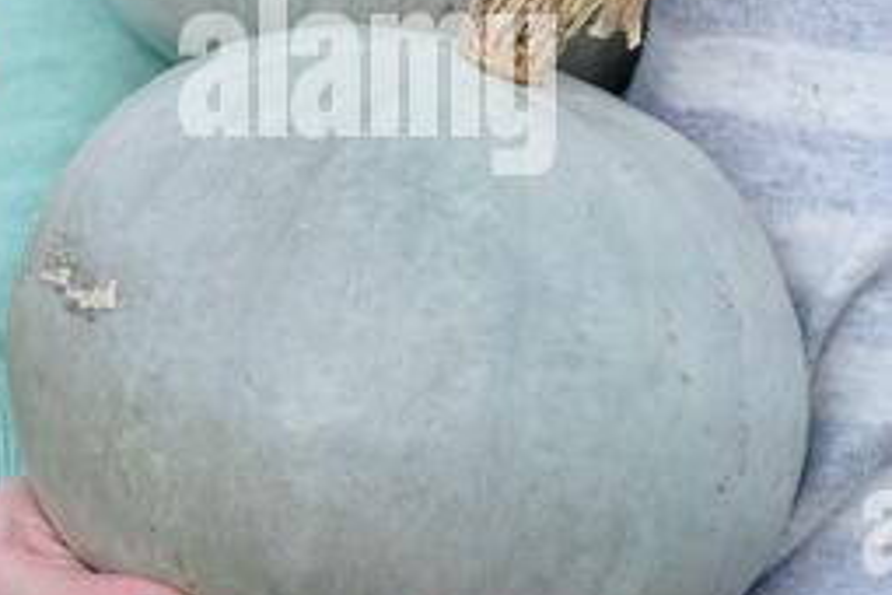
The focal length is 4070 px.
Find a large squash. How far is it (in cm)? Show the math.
Position in the image: (411, 365)
Endpoints: (12, 316), (802, 421)
Apparent size = √((802 − 12)² + (421 − 316)²) = 797 px
Actual size ≈ 18.6 cm
Depth = focal length × actual size ÷ apparent size = 4070 × 18.6 ÷ 797 = 95.0 cm
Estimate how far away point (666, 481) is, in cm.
95.2
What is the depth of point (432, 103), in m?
0.976
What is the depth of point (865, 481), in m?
1.015
